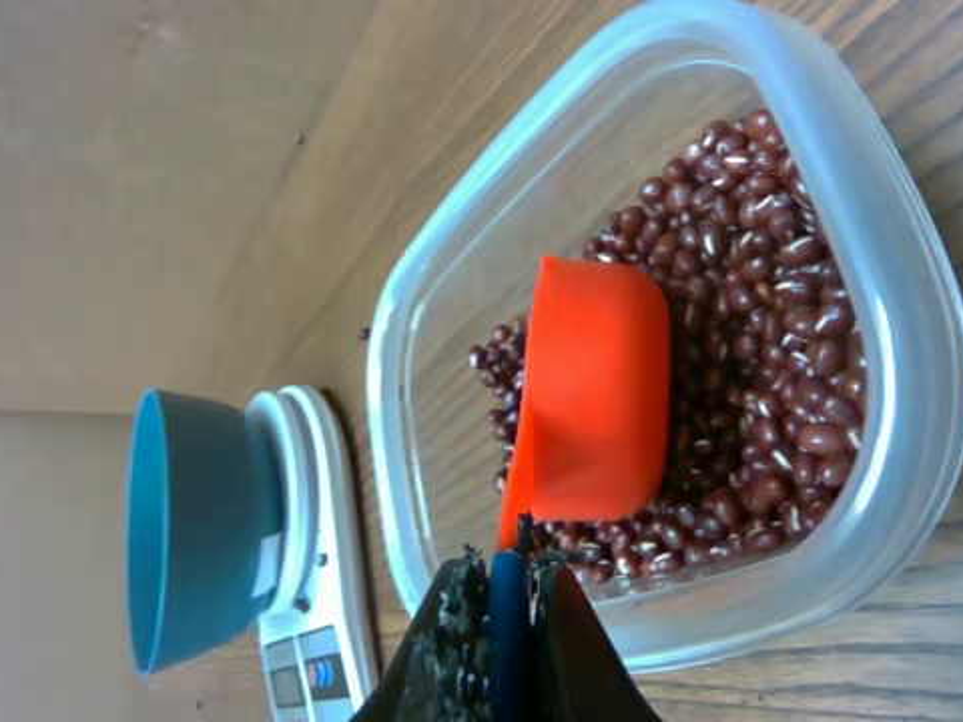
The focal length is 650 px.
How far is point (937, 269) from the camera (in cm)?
8.6
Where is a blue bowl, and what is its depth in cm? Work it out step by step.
Position in the image: (205, 498)
Opposite edges: (204, 400), (204, 650)
Size in pixels = 650 - 400 = 250 px
Actual size ≈ 14.0 cm
Depth = focal length · actual size / size in pixels = 650 · 14.0 / 250 = 36.4 cm
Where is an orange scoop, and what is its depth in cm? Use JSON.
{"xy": [584, 474], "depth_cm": 13.5}
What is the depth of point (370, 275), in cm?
39.8
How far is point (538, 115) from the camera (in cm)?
14.7
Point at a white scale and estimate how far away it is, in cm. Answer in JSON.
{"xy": [313, 624], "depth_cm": 37.9}
